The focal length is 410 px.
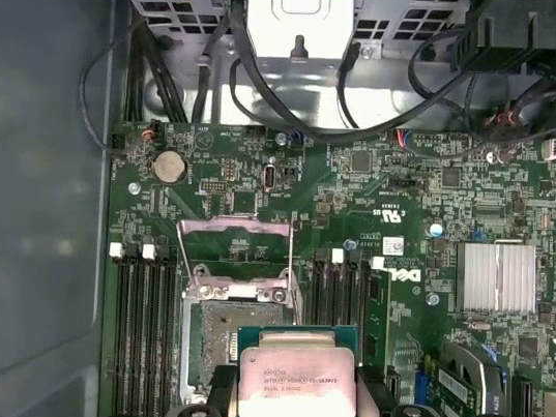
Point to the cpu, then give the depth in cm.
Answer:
[296,405], 14.9 cm

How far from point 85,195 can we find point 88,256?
0.037m

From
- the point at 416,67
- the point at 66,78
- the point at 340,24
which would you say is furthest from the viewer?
the point at 416,67

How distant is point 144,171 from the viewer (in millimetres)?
268

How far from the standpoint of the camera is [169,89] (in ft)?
0.919

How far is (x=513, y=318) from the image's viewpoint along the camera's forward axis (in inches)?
10.13

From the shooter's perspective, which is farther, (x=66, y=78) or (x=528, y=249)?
(x=528, y=249)

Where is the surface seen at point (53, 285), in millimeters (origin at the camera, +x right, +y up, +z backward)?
(-116, -40, -209)

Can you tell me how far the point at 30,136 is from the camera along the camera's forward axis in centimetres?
18.3

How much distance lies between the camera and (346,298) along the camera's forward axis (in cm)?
25.6

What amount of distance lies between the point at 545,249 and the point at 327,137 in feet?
0.512

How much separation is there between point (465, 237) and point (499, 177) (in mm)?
45

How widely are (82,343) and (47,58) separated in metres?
0.158

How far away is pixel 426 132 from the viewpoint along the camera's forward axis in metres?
0.267

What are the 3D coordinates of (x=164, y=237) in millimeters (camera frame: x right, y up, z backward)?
(-73, -19, -264)

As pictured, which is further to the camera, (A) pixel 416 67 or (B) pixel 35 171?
(A) pixel 416 67

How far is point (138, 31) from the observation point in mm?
273

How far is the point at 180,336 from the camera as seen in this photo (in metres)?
0.258
